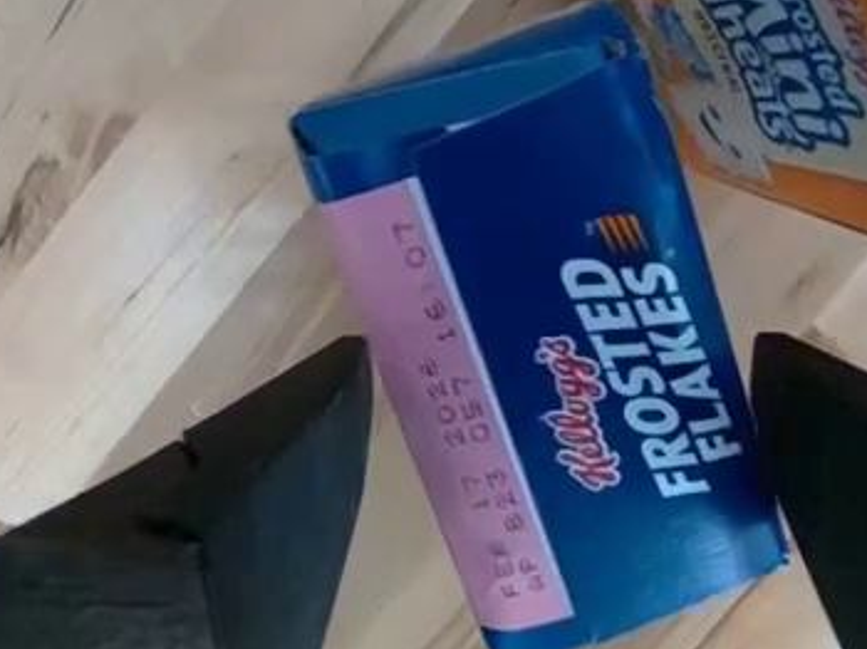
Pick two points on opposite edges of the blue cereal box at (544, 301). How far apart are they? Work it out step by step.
Real size: about 6.8 cm
Opposite edges: (454, 57), (660, 615)
Size in pixels = sqrt((660 - 454)^2 + (615 - 57)^2) = 595 px
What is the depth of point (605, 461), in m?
0.09
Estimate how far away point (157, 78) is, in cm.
19.1
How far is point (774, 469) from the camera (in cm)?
9.8
